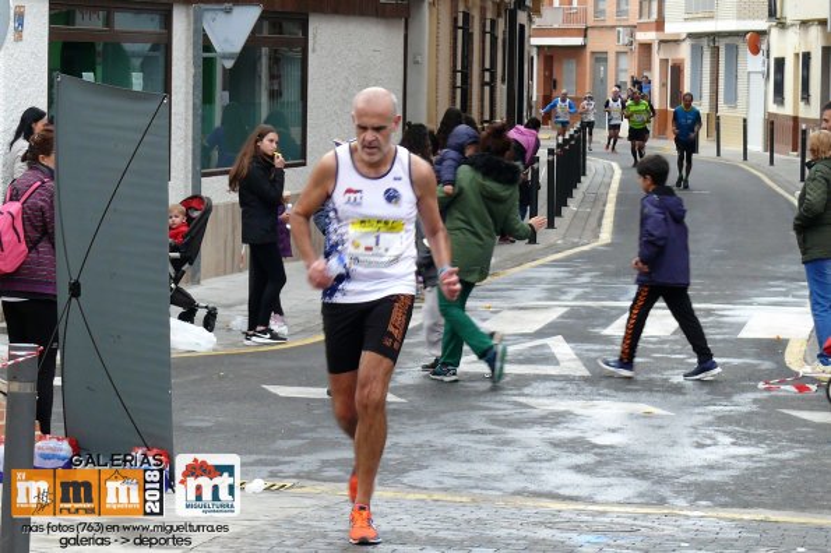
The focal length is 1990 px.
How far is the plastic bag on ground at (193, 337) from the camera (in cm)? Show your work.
Edge pixels: (170, 337), (216, 338)
True span ≈ 33.7 cm
Span in pixels = √((216 − 170)² + (338 − 337)²) = 46 px
Distance = focal length × true span ÷ span in pixels = 1990 × 33.7 ÷ 46 = 1457.9 cm
